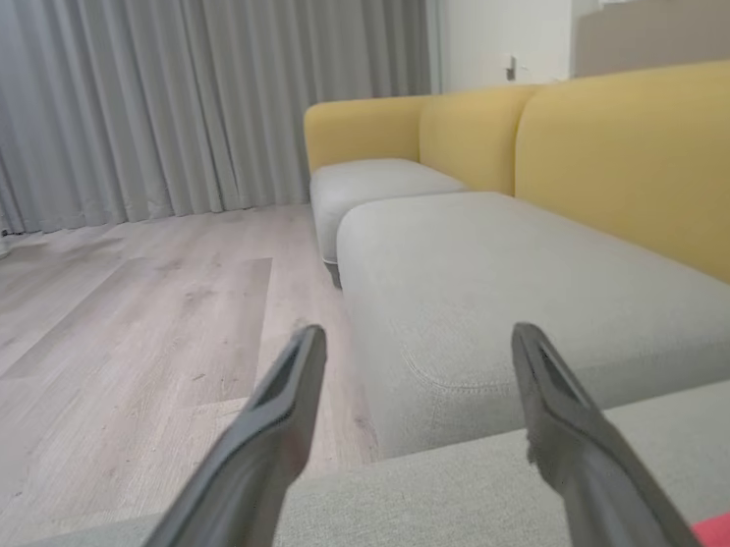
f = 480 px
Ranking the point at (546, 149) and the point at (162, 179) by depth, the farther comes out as the point at (162, 179).
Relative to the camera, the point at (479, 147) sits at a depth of 1.78 m.
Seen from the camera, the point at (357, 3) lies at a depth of 3.25 m.
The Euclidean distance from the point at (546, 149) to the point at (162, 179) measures 2.80 m.
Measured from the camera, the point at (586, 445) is 0.07 m away.
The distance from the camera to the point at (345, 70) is 3.36 m.
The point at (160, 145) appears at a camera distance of 3.34 m.
